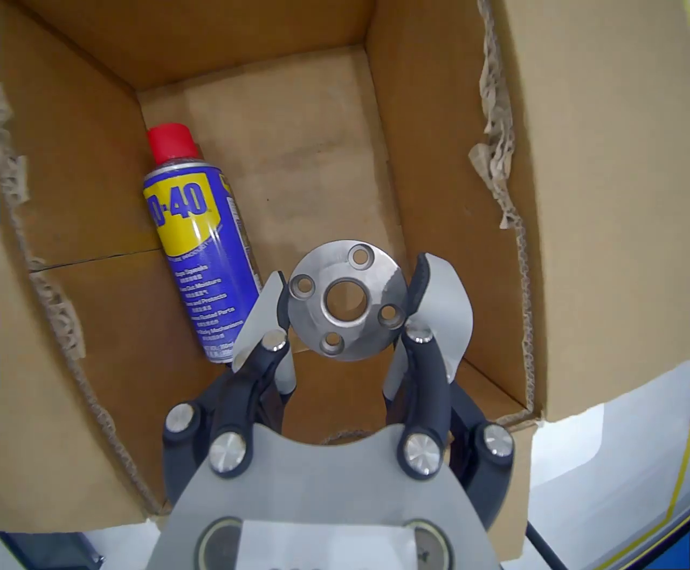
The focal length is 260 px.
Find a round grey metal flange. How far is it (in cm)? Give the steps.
Location: (331, 264)
Edges: (347, 240), (347, 360)
Apparent span = 360 − 240 = 120 px
Real span ≈ 5.6 cm
Depth = focal length × real span ÷ apparent span = 260 × 5.6 ÷ 120 = 12.1 cm
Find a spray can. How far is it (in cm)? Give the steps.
Location: (187, 195)
Edges: (166, 254), (242, 226)
Apparent span = √((242 − 166)² + (254 − 226)²) = 81 px
Real span ≈ 6.1 cm
Depth = focal length × real span ÷ apparent span = 260 × 6.1 ÷ 81 = 19.6 cm
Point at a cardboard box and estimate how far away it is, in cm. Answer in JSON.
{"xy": [386, 135], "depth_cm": 24.5}
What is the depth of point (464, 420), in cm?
7.5
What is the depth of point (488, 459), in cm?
6.5
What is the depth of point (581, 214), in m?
0.117
